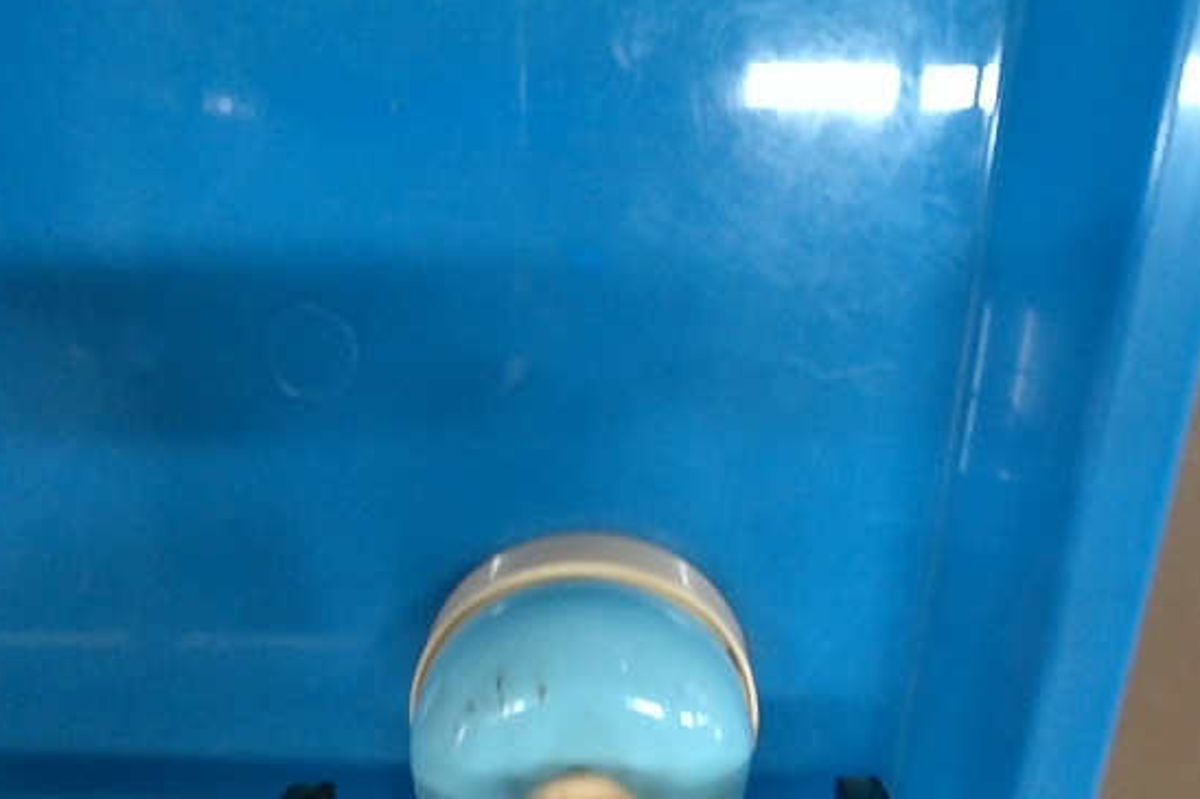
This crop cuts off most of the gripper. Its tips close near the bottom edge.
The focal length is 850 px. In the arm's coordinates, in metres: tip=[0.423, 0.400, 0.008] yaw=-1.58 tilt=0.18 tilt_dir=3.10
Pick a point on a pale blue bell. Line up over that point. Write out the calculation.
Pale blue bell: at (587, 716)
Spot straight below the gripper: (586, 795)
Offset right in the picture ≈ 0.003 m
Offset up in the picture ≈ 0.035 m
Picture right, in the arm's axes = (cos(yaw), sin(yaw)) = (cos(-1.58), sin(-1.58)) = (-0.009, -1.000)
Picture up, in the arm's axes = (-sin(yaw), cos(yaw)) = (1.000, -0.009)
Move = offset right × picture right + offset up × picture up = 0.003 × (-0.009, -1.000) + 0.035 × (1.000, -0.009) = (0.035, -0.003) m
New position = tip + move = (0.423, 0.400) + (0.035, -0.003) = (0.458, 0.397) m
Length of the move = √(0.035² + (-0.003)²) = 0.035 m
Already lined up (within 0.02 m)? 0.035 ≥ 0.02, so no
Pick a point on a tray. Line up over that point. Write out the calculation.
Tray: at (596, 222)
Spot straight below the gripper: (586, 795)
Offset right in the picture ≈ 0.004 m
Offset up in the picture ≈ 0.106 m
Picture right, in the arm's axes = (cos(yaw), sin(yaw)) = (cos(-1.58), sin(-1.58)) = (-0.009, -1.000)
Picture up, in the arm's axes = (-sin(yaw), cos(yaw)) = (1.000, -0.009)
Move = offset right × picture right + offset up × picture up = 0.004 × (-0.009, -1.000) + 0.106 × (1.000, -0.009) = (0.106, -0.005) m
New position = tip + move = (0.423, 0.400) + (0.106, -0.005) = (0.529, 0.395) m
Length of the move = √(0.106² + (-0.005)²) = 0.106 m
Already lined up (within 0.02 m)? 0.106 ≥ 0.02, so no
